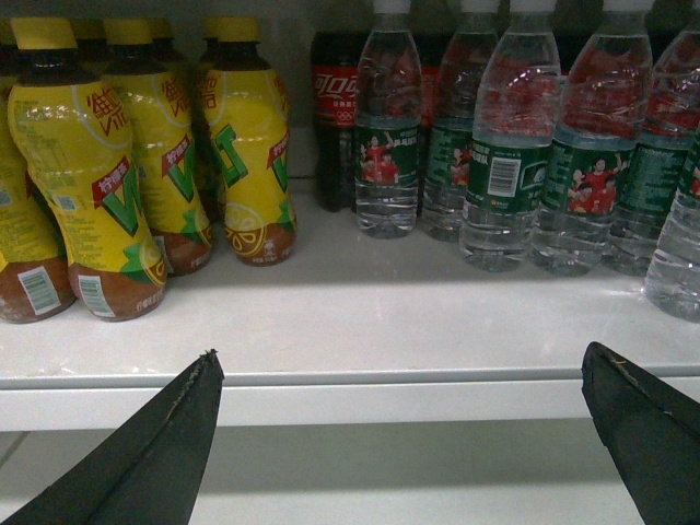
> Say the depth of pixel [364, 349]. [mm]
317 millimetres
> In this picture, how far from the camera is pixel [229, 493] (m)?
0.481 metres
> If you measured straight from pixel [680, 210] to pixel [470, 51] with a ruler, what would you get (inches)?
8.2 inches
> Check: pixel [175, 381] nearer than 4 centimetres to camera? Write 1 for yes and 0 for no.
0
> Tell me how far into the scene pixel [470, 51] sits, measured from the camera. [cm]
37.4 centimetres
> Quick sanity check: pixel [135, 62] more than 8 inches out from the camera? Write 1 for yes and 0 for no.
1
